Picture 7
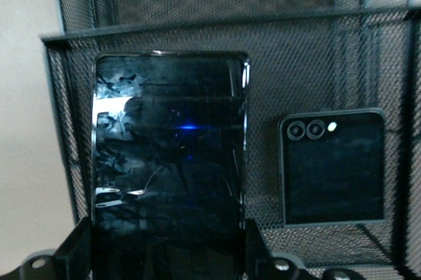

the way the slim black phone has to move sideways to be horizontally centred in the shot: left.
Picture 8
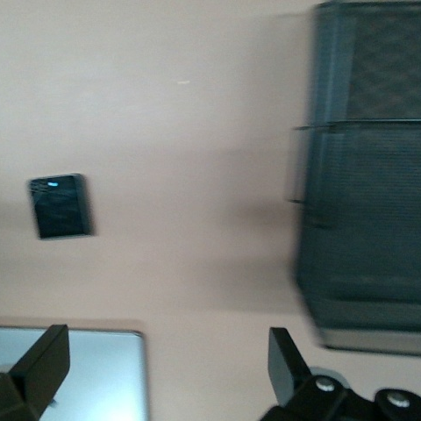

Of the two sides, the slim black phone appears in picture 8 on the left.
